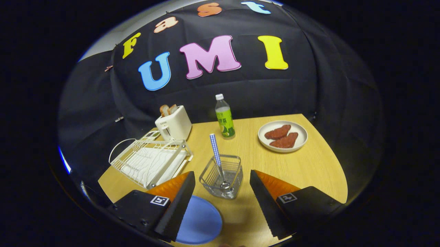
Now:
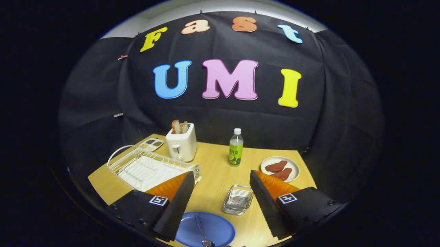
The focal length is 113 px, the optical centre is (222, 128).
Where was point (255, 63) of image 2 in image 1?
[229, 37]
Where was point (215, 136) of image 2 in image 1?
[210, 115]
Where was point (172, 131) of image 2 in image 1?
[162, 116]
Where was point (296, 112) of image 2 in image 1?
[289, 73]
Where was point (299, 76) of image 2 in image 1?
[279, 40]
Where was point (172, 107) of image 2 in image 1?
[163, 97]
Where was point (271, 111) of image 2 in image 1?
[260, 77]
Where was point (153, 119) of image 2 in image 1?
[152, 115]
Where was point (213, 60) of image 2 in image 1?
[189, 45]
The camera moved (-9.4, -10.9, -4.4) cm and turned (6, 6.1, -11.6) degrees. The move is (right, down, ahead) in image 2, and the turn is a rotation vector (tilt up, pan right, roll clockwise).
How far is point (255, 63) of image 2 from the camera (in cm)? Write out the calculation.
Same point in image 1: (229, 37)
Lens distortion: too large to triangulate
Depth by eye ≈ 55.4 cm
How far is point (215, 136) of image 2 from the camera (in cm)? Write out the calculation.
Same point in image 1: (210, 115)
Lens distortion: small
With the camera's turn undone = (210, 115) rotated by (-6, -6.1, 11.6) degrees = (200, 123)
Shift in x = 200 - 215 = -15 px
Pixels from centre = 200 - 222 = -22 px
Depth = (focal length × move right - pixels from centre × move ahead) / shift = (113 × (-9.4) - (-22) × (-4.4)) / (-15) = (-1062.2 - 96.8) / (-15) = -1159 / (-15) = 77.3 cm
